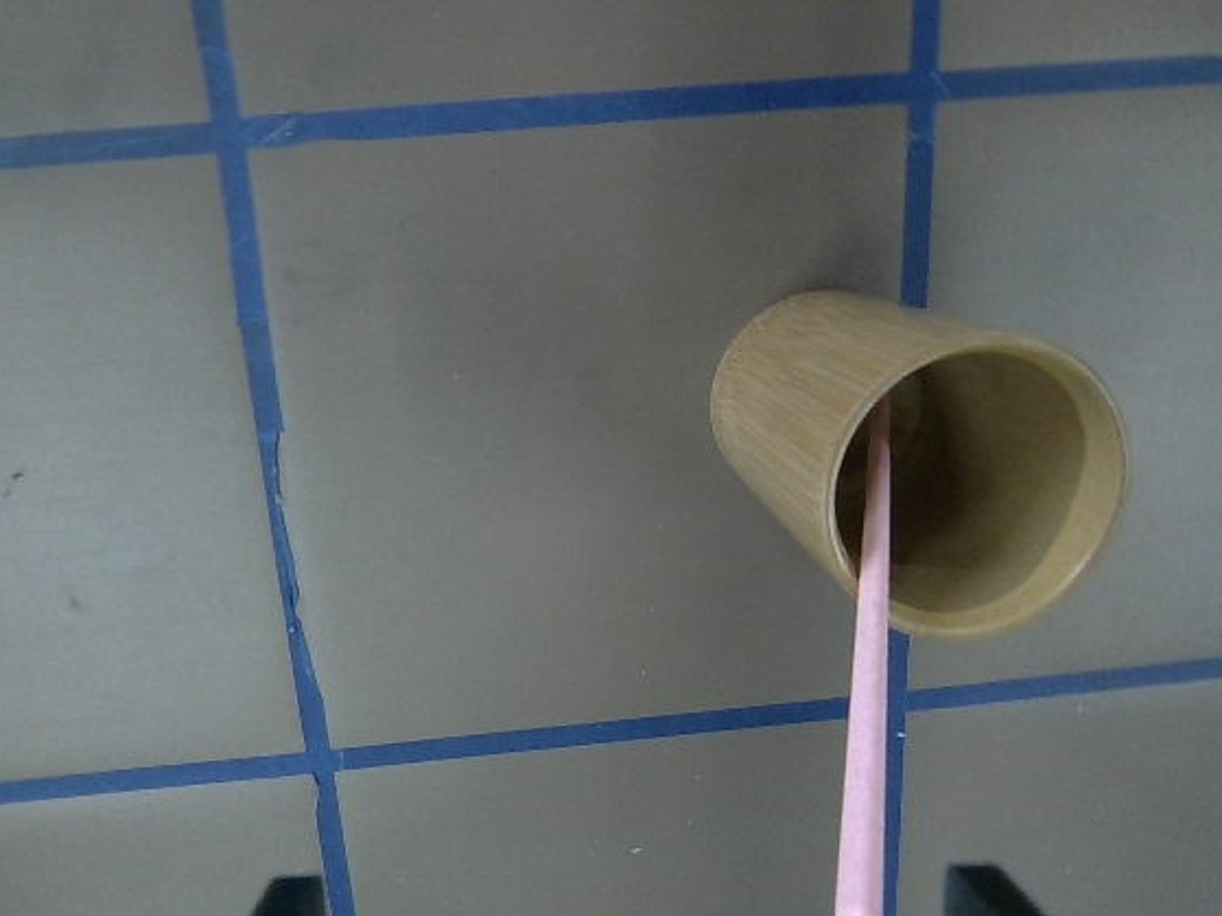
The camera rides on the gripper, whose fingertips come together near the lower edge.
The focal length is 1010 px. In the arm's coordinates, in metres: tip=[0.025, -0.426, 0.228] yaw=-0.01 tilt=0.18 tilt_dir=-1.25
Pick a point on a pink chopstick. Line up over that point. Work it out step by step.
Pink chopstick: pixel (862, 807)
Going straight down, the gripper lands at: (548, 517)
Offset right in the picture: about 0.057 m
Offset up in the picture: about -0.016 m
Picture right, in the arm's axes = (cos(yaw), sin(yaw)) = (cos(-0.01), sin(-0.01)) = (1.000, -0.010)
Picture up, in the arm's axes = (-sin(yaw), cos(yaw)) = (0.010, 1.000)
Move = offset right * picture right + offset up * picture up = 0.057 * (1.000, -0.010) + (-0.016) * (0.010, 1.000) = (0.057, -0.017) m
Target = tip + move = (0.025, -0.426) + (0.057, -0.017) = (0.082, -0.443) m
Distance to move = sqrt(0.057^2 + (-0.017)^2) = 0.059 m
Already lined up (within 0.02 m)? 0.059 >= 0.02, so no
